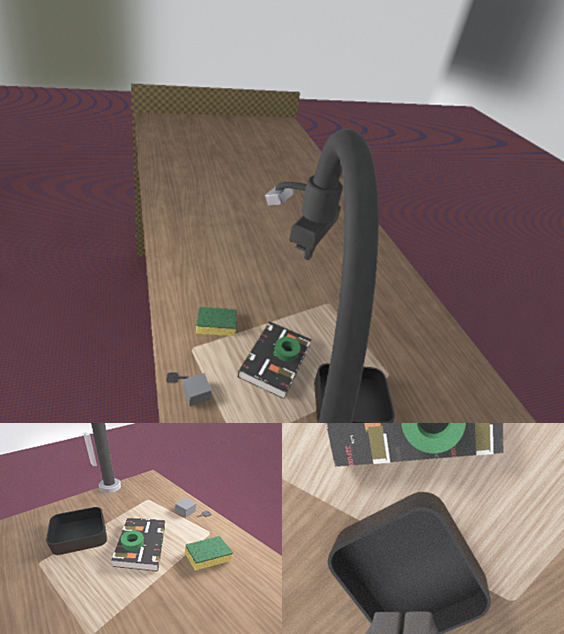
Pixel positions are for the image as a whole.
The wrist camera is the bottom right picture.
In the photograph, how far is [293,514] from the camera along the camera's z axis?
1.567 feet

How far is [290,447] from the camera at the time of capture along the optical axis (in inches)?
17.34

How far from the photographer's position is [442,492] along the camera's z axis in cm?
45.9

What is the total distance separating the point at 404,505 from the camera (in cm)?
44.2

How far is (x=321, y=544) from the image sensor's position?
496mm

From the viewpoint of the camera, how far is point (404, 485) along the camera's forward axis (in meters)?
0.456

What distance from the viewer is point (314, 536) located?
1.610 feet

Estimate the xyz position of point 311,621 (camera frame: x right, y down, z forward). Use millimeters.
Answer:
(-150, 125, 551)

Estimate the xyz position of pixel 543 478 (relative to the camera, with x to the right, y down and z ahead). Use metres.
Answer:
(0.135, -0.056, 0.448)

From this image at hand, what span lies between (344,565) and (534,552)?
23.2 cm

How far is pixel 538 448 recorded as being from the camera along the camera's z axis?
0.432m
